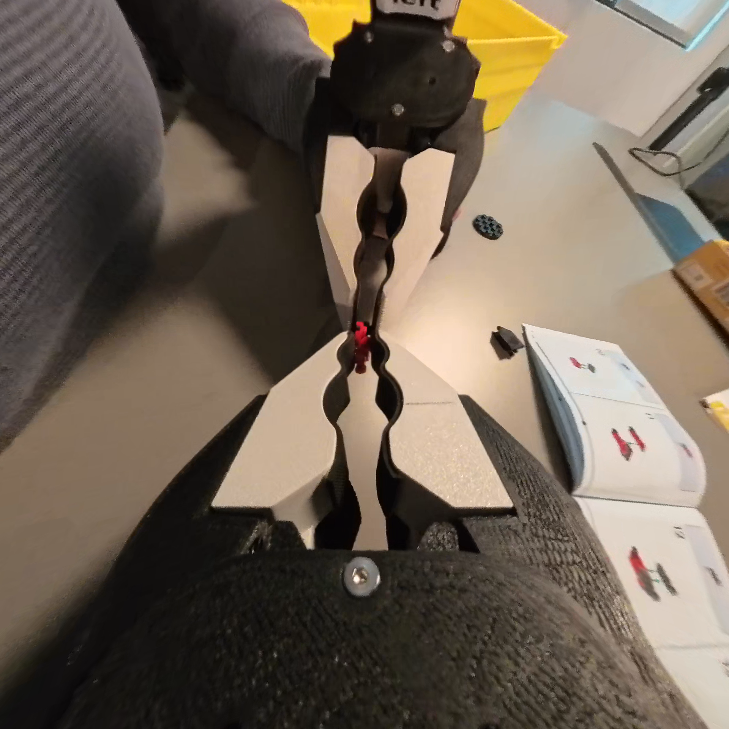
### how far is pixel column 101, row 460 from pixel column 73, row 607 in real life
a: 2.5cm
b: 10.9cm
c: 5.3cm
c

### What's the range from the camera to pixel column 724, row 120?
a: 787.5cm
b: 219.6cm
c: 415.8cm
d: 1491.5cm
b

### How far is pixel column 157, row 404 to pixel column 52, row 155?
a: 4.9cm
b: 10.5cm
b

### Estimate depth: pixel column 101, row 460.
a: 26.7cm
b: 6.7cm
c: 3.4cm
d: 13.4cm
d

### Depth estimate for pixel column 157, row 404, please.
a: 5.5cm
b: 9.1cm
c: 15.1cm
c

